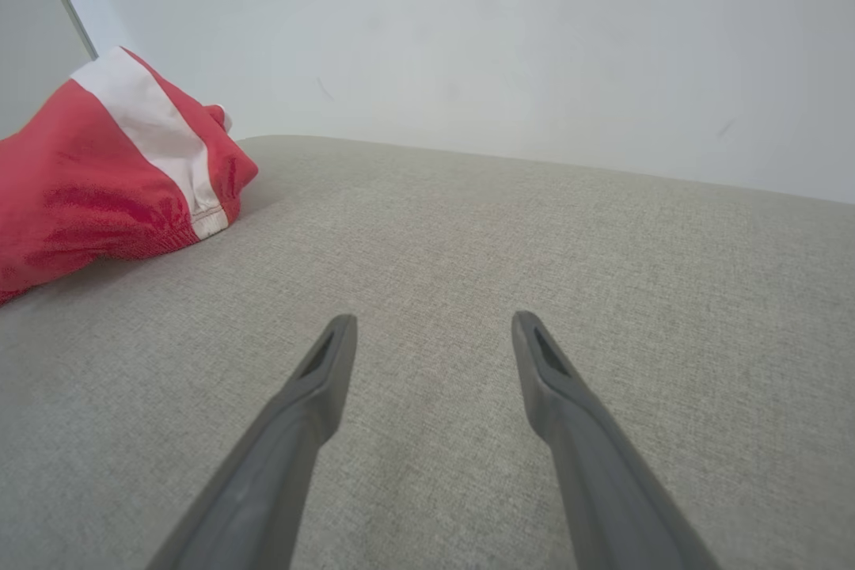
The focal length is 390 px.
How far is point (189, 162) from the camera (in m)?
0.257
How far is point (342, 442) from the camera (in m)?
0.150
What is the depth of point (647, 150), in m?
0.446
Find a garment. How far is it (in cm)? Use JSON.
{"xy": [76, 191], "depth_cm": 21.6}
